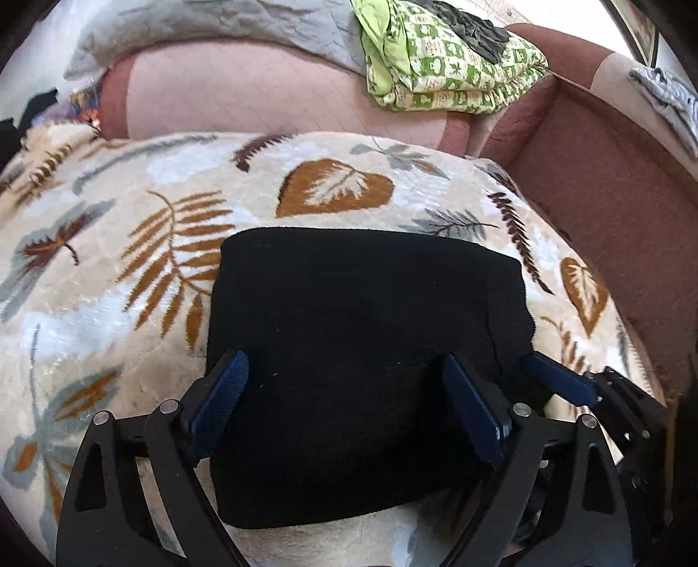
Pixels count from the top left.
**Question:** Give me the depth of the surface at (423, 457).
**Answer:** Maybe 0.106 m.

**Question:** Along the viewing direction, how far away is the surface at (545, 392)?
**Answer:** The surface at (545, 392) sits about 0.133 m away.

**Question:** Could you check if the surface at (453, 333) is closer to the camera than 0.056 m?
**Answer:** No.

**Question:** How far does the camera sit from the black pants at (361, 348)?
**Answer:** Close to 0.128 m.

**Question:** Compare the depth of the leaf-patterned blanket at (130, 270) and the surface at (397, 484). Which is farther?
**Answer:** The leaf-patterned blanket at (130, 270), by depth.

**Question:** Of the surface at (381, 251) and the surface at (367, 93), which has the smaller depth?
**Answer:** The surface at (381, 251).

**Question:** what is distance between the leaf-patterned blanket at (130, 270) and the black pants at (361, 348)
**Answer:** Estimated: 0.165 m.

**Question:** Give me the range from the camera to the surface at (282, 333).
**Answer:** Close to 0.128 m.

